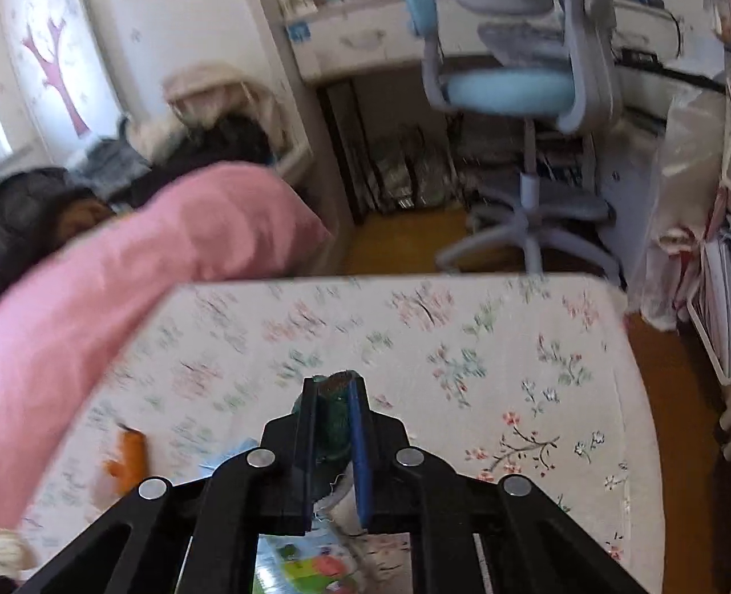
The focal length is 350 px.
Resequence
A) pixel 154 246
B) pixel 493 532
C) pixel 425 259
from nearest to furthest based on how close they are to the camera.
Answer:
1. pixel 493 532
2. pixel 154 246
3. pixel 425 259

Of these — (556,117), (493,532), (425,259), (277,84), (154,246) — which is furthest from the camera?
(425,259)

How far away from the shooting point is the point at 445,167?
1237 millimetres

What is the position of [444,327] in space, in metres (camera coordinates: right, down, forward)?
(0.064, 0.024, 0.281)

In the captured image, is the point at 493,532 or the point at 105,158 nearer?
the point at 493,532

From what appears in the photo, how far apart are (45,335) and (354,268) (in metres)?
0.936

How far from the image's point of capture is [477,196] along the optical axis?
1.227 meters

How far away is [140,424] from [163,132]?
771 millimetres

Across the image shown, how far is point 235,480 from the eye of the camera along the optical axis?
6.6cm

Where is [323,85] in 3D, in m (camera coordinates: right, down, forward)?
(-0.122, -0.704, 1.015)

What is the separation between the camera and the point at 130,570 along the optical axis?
0.037 m

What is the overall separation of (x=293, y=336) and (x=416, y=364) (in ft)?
0.376

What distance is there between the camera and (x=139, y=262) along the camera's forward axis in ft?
1.396

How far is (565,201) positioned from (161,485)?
3.420ft

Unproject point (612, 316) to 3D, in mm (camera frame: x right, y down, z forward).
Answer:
(207, 16, 241)

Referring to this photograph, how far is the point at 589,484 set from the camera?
0.513 feet

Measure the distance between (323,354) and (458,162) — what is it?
1.149 m

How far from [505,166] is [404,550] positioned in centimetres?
126.9

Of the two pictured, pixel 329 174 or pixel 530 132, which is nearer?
pixel 530 132

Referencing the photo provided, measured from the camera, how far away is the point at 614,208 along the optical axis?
0.788 metres

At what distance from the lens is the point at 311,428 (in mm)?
91

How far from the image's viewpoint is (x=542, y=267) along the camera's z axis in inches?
34.14

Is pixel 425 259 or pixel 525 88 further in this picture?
pixel 425 259
